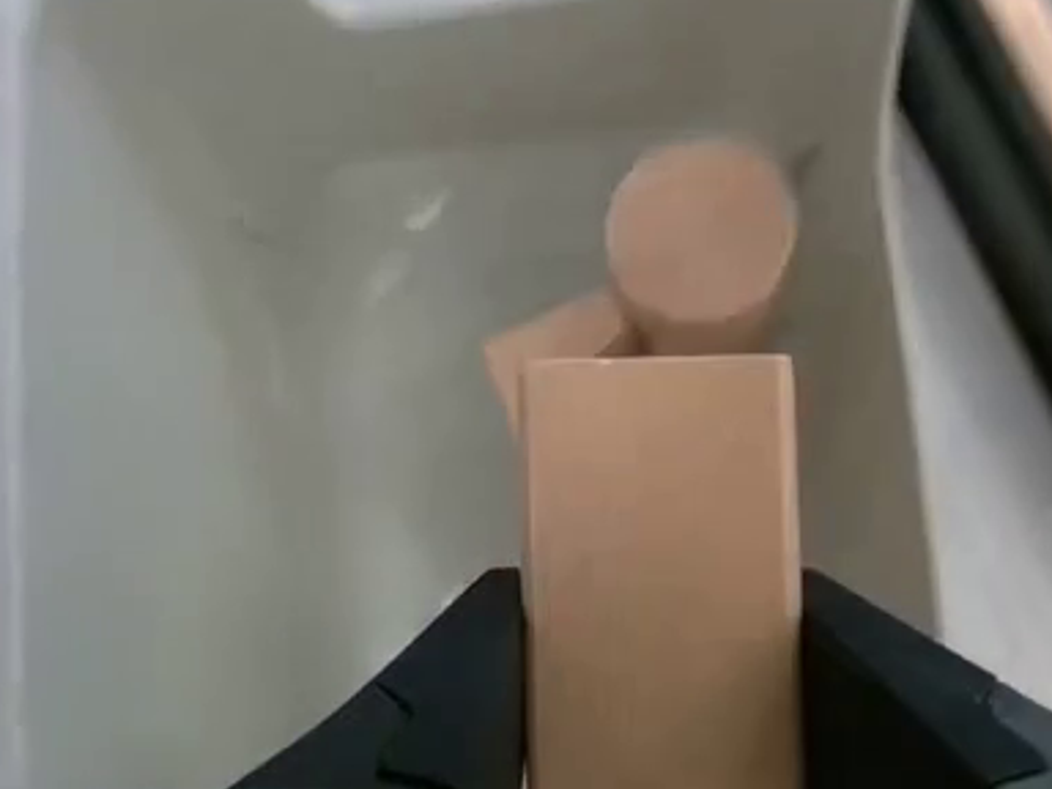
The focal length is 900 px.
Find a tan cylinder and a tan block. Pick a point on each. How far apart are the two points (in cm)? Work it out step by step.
Tan cylinder: pixel (699, 215), depth: about 15.2 cm
Tan block: pixel (658, 434), depth: about 9.5 cm
Offset across the image: about 4.1 cm
Depth offset = 15.2 - 9.5 = 5.7 cm
Distance = sqrt(offset across the image^2 + depth offset^2) = sqrt(4.1^2 + 5.7^2) = 7.0 cm
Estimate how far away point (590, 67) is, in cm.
18.6
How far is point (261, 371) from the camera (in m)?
0.22
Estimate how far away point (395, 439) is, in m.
0.22
